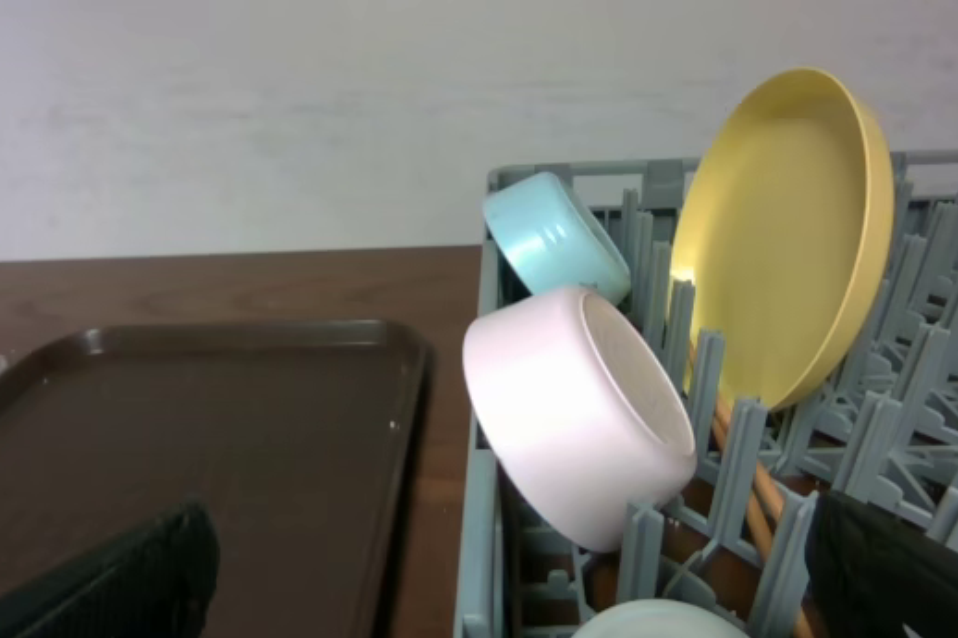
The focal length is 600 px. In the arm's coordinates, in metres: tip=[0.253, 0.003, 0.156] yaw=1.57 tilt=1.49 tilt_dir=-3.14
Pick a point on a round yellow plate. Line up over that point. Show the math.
Round yellow plate: at (783, 241)
Going straight down, the gripper lands: below the image
Offset right in the image ≈ 0.153 m
Offset up in the image ≈ 0.247 m
Image right, in the arm's axes = (cos(yaw), sin(yaw)) = (cos(1.57), sin(1.57)) = (0.001, 1.000)
Image up, in the arm's axes = (-sin(yaw), cos(yaw)) = (-1.000, 0.001)
Move = offset right * image right + offset up * image up = 0.153 * (0.001, 1.000) + 0.247 * (-1.000, 0.001) = (-0.247, 0.153) m
Target = tip + move = (0.253, 0.003) + (-0.247, 0.153) = (0.006, 0.156) m
Distance to move = sqrt((-0.247)^2 + 0.153^2) = 0.291 m
Already lined up (within 0.02 m)? 0.291 >= 0.02, so no
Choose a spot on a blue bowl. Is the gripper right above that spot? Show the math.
Blue bowl: at (552, 239)
Going straight down, the gripper lands: below the image
Offset right in the image ≈ 0.028 m
Offset up in the image ≈ 0.280 m
Image right, in the arm's axes = (cos(yaw), sin(yaw)) = (cos(1.57), sin(1.57)) = (0.001, 1.000)
Image up, in the arm's axes = (-sin(yaw), cos(yaw)) = (-1.000, 0.001)
Move = offset right * image right + offset up * image up = 0.028 * (0.001, 1.000) + 0.280 * (-1.000, 0.001) = (-0.280, 0.028) m
Target = tip + move = (0.253, 0.003) + (-0.280, 0.028) = (-0.027, 0.031) m
Distance to move = sqrt((-0.280)^2 + 0.028^2) = 0.281 m
Lined up (within 0.02 m)? 0.281 >= 0.02, so no
